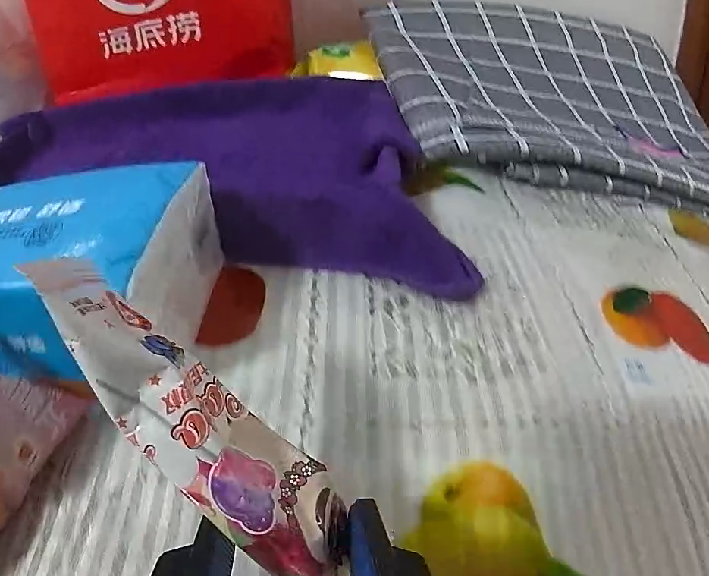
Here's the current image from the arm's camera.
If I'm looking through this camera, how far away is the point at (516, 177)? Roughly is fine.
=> Roughly 31 centimeters.
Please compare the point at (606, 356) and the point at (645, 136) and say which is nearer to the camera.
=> The point at (606, 356) is nearer.
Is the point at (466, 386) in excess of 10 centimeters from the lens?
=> Yes
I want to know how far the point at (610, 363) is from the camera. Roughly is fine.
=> It's roughly 19 centimeters from the lens.
